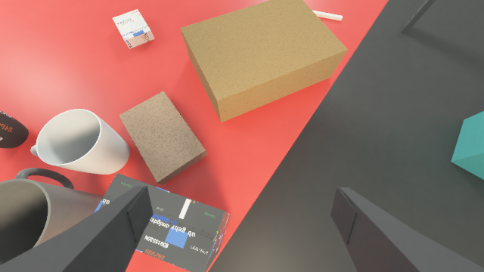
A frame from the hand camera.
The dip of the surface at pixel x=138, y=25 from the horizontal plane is 0 deg.
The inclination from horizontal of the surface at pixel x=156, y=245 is 0 deg.
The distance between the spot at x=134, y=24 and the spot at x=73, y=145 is 30 centimeters.
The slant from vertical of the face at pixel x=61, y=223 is 1 deg.
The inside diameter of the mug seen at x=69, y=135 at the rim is 8 centimeters.
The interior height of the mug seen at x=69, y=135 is 9 centimeters.
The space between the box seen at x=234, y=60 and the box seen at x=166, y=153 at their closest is 5 centimeters.
